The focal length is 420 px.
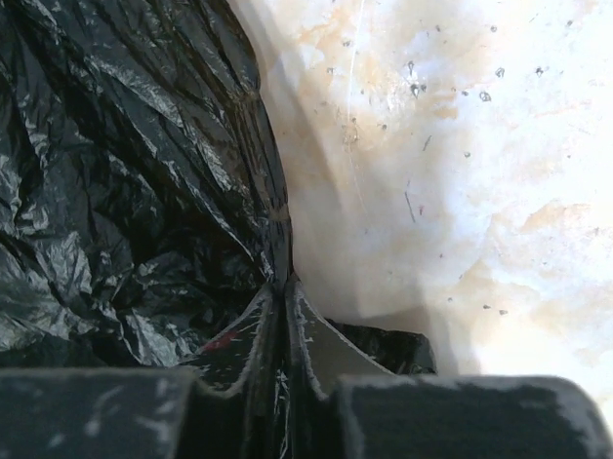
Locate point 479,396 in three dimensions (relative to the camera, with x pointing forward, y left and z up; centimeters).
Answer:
(3.3, -1.3, -1.3)

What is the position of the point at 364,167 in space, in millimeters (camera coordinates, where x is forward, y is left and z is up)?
(154, -21, 23)

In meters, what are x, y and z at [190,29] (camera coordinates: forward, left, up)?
(0.150, 0.042, 0.072)

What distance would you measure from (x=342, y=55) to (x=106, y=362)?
0.181m

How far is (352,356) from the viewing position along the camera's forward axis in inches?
3.29

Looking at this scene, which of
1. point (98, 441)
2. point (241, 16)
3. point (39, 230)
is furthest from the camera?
point (39, 230)

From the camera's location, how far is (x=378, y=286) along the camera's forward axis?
16.9 cm

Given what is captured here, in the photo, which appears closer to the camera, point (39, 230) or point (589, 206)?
point (589, 206)

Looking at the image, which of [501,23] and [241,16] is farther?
[241,16]

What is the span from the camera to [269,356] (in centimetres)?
8.3

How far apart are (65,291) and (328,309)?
129mm

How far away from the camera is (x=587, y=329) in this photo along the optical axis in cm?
14.5

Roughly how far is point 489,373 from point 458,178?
79 millimetres

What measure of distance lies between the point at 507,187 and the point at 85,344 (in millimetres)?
204

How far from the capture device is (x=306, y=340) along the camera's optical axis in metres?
0.092

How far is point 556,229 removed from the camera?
137 mm

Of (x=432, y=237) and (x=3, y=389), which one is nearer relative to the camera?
(x=3, y=389)

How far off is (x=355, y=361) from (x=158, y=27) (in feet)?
0.455

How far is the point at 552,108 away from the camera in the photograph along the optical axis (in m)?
0.126

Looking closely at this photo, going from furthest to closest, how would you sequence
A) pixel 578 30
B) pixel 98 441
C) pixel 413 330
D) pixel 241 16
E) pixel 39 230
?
pixel 39 230, pixel 413 330, pixel 241 16, pixel 578 30, pixel 98 441

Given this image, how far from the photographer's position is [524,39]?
0.400 feet

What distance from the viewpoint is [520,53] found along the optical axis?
0.405 ft

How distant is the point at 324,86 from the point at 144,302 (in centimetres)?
12.4
